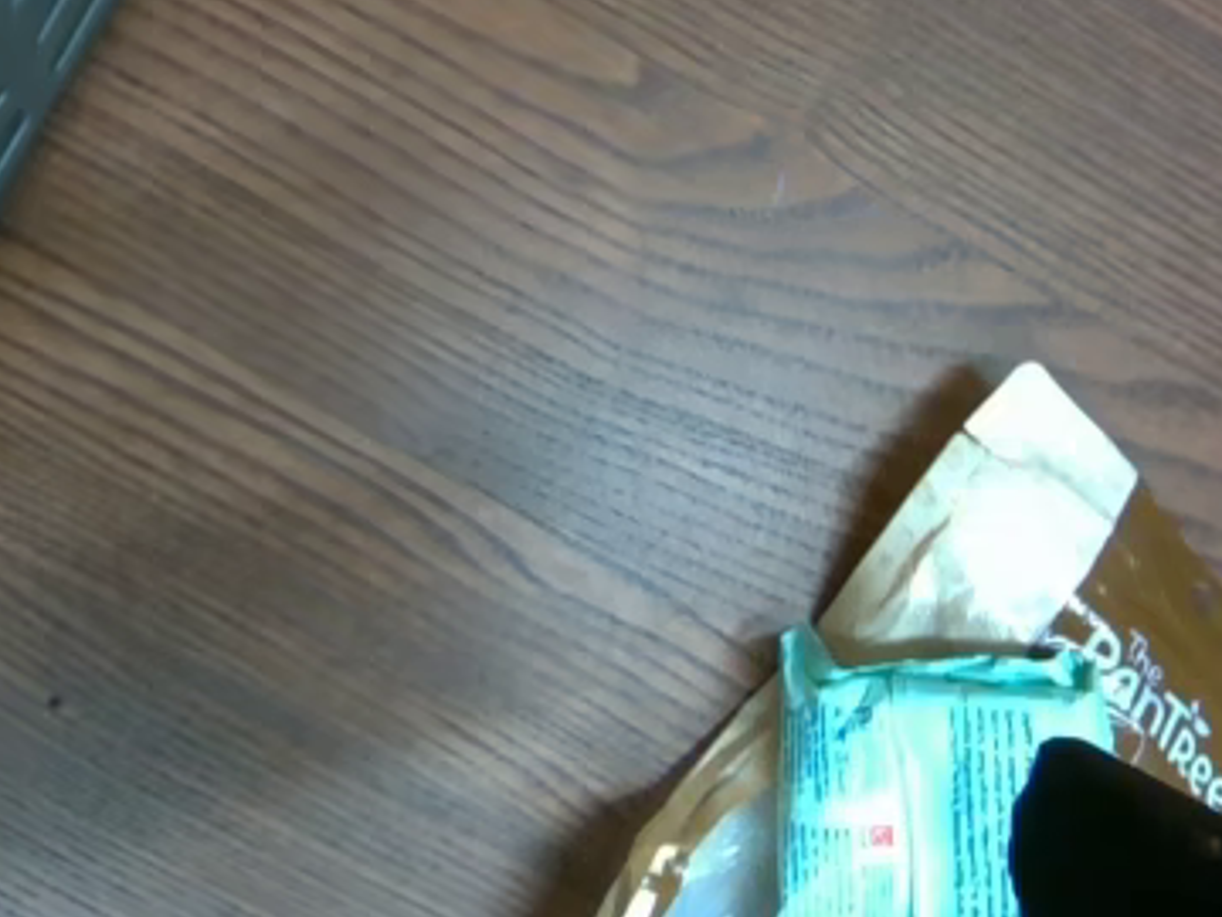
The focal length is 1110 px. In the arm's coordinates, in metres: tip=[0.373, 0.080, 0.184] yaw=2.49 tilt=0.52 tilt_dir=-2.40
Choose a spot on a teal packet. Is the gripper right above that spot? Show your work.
Teal packet: pixel (911, 735)
Spot straight below the gripper: (405, 565)
Gap right in the image ≈ 0.114 m
Gap up in the image ≈ -0.035 m
Image right, in the arm's axes = (cos(yaw), sin(yaw)) = (cos(2.49), sin(2.49)) = (-0.795, 0.606)
Image up, in the arm's axes = (-sin(yaw), cos(yaw)) = (-0.606, -0.795)
Move = gap right × image right + gap up × image up = 0.114 × (-0.795, 0.606) + (-0.035) × (-0.606, -0.795) = (-0.069, 0.097) m
Target = tip + move = (0.373, 0.080) + (-0.069, 0.097) = (0.304, 0.177) m
Length of the move = √((-0.069)² + 0.097²) = 0.119 m
Lined up (within 0.02 m)? 0.119 ≥ 0.02, so no
